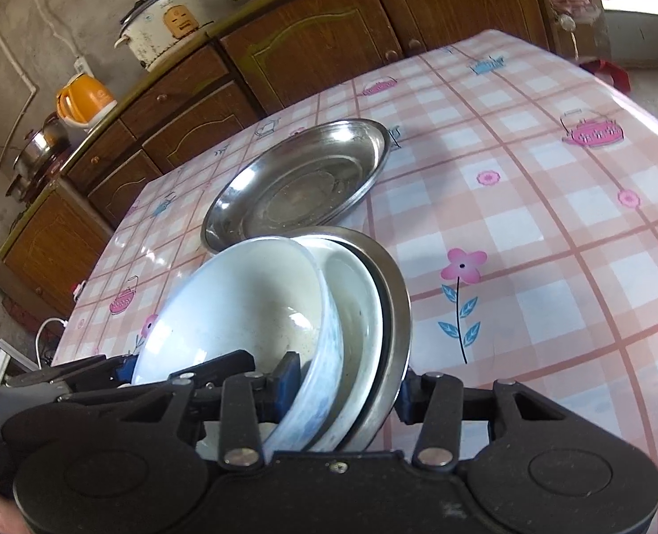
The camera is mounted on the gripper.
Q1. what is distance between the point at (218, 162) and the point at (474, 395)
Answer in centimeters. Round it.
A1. Close to 56cm.

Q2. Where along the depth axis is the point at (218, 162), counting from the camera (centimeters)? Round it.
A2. 54cm, roughly.

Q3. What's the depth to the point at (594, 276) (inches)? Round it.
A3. 6in, roughly.

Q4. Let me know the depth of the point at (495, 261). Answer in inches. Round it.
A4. Around 7in.

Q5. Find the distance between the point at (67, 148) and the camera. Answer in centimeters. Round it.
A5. Roughly 98cm from the viewpoint.

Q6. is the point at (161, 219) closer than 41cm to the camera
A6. no

